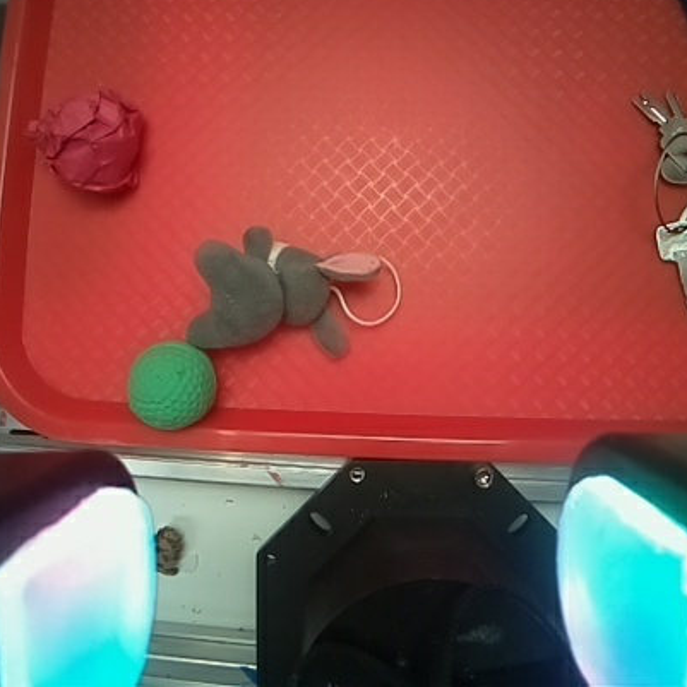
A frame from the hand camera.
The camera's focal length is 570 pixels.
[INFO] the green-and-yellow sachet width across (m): can't see any green-and-yellow sachet
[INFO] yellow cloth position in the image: not in the image
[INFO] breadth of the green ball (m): 0.04
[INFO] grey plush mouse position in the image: x=269, y=295
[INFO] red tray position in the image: x=398, y=381
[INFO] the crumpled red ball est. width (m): 0.05
